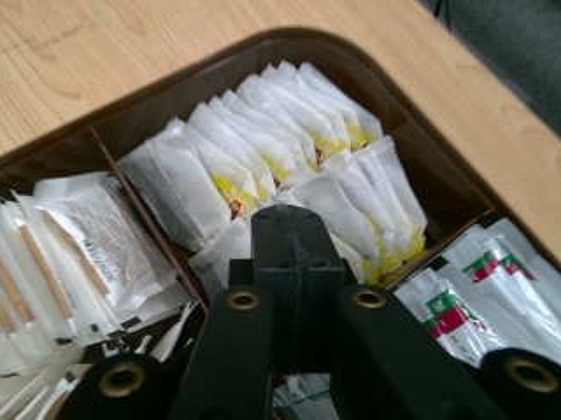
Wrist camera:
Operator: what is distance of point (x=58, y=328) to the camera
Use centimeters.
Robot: 13.3 cm from the camera.
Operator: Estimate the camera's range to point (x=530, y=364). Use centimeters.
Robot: Looks like 6.0 cm.
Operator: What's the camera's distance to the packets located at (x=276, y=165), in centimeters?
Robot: Around 19.2 cm.
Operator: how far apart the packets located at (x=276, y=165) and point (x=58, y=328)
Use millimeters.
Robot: Around 119 mm.
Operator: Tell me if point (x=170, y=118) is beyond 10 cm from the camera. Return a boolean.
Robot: True
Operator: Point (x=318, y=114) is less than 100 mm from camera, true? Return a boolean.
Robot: False
